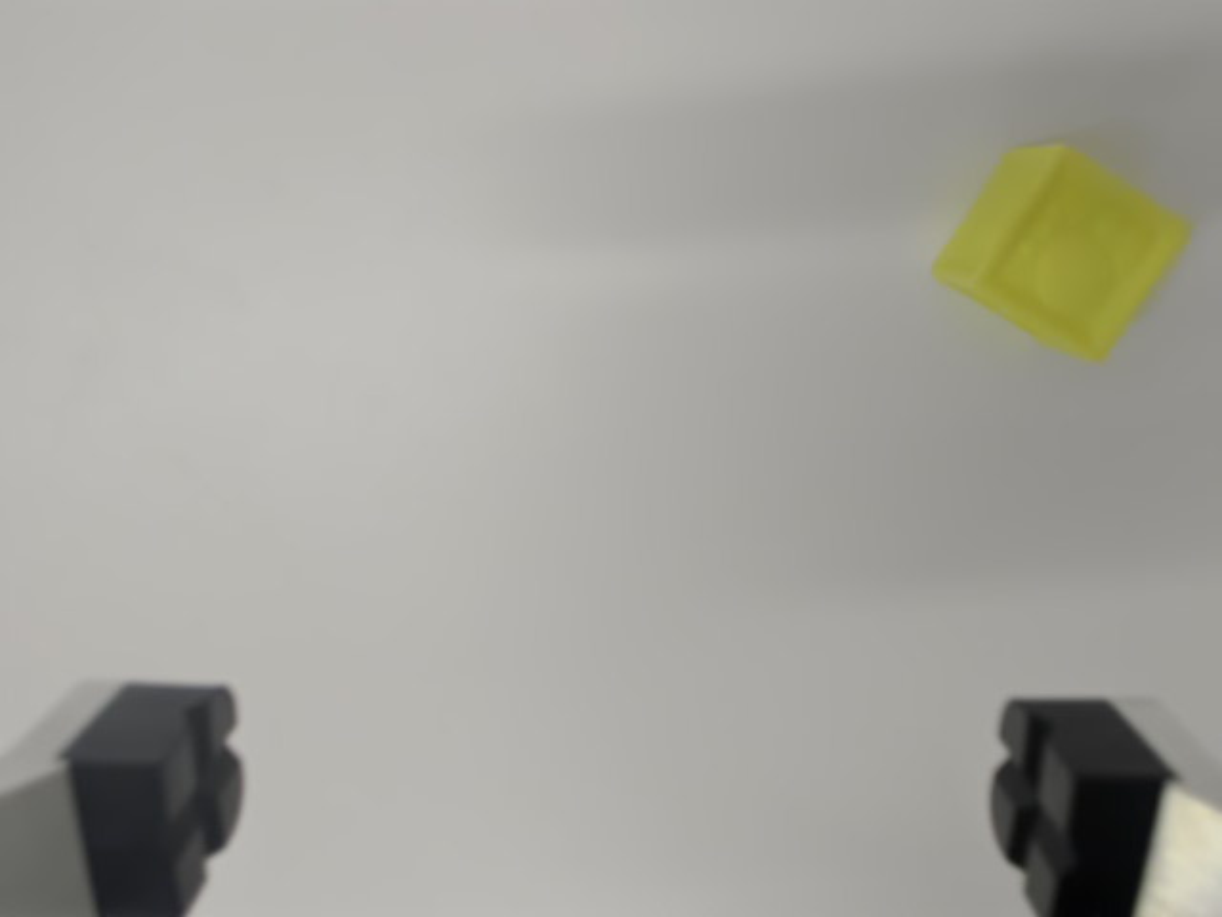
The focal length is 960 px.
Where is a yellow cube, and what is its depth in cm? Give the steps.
Location: (1062, 247)
Endpoints: (980, 197), (1142, 301)
Apparent span = sqrt((1142 - 980)^2 + (301 - 197)^2) = 193 px
True span: about 6.7 cm
Distance = focal length * true span / apparent span = 960 * 6.7 / 193 = 33.3 cm
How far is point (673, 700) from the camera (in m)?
0.430
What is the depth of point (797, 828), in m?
0.444
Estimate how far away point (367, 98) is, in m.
0.369
